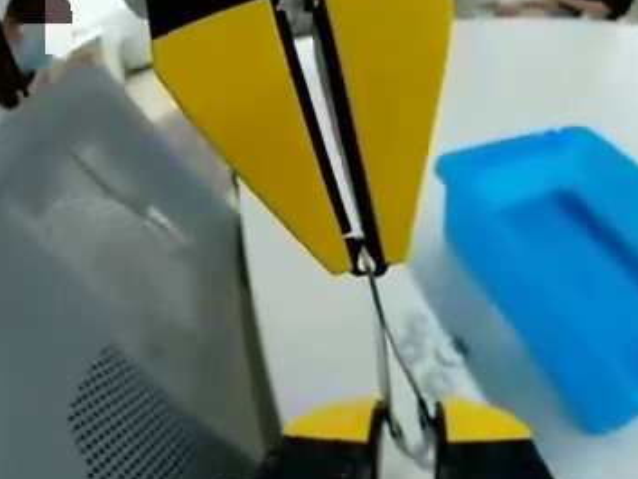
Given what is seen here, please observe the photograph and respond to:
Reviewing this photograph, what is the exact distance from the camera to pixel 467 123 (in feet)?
1.090

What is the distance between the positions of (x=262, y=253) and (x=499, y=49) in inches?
19.92

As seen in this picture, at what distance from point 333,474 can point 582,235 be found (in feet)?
0.725

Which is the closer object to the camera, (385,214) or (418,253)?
(385,214)

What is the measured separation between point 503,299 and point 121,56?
445.6 cm

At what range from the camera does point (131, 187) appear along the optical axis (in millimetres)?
204

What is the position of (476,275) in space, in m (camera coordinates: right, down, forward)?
(0.086, 0.021, 0.200)

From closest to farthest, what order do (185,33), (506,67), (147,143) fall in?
(185,33) → (147,143) → (506,67)

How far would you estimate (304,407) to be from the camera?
16.8 cm

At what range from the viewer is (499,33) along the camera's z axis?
22.75 inches

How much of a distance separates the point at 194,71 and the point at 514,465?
9.2cm

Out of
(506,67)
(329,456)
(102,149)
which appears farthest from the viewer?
(506,67)

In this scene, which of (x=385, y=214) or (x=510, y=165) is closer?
(x=385, y=214)

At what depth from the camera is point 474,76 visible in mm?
420

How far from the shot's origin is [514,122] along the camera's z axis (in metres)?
0.324

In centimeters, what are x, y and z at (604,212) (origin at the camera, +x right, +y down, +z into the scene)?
(18.6, -1.6, 20.1)

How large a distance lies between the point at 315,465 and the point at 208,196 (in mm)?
227

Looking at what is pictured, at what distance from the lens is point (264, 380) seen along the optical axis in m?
0.203

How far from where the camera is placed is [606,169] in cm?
19.1

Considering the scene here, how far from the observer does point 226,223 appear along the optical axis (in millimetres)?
272

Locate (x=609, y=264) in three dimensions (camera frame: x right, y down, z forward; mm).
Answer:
(173, 19, 182)

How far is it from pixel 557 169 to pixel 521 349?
0.137 metres

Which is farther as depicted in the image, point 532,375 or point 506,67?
point 506,67
